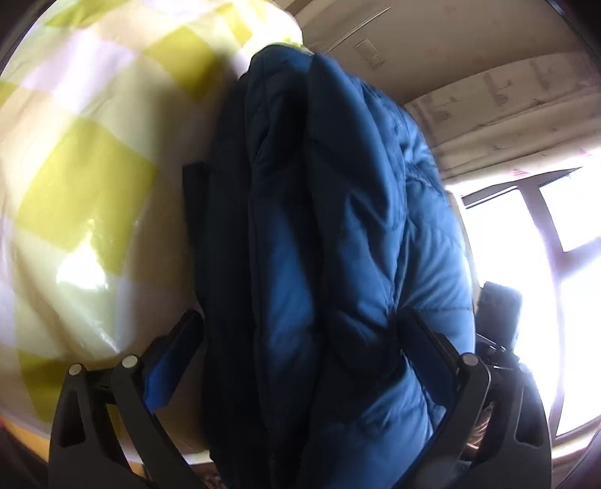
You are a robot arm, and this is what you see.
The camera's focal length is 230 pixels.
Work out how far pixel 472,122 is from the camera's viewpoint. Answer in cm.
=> 72.8 cm
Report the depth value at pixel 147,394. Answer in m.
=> 0.050 m
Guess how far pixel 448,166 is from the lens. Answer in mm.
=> 746 mm
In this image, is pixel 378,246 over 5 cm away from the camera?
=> yes
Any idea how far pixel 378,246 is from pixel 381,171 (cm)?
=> 2.8 cm
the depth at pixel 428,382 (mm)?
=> 70 mm
